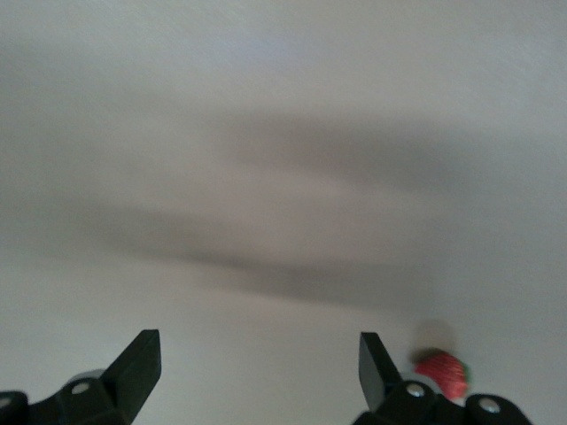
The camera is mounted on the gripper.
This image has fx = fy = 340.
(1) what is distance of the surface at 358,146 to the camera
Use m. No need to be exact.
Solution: 0.20 m
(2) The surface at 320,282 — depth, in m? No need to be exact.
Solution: 0.24 m
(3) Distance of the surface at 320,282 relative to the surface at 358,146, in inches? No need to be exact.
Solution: 4 in
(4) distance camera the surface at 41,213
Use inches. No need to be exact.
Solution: 9 in
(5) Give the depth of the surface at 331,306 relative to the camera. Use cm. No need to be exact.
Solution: 25 cm
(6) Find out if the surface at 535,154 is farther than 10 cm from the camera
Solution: yep
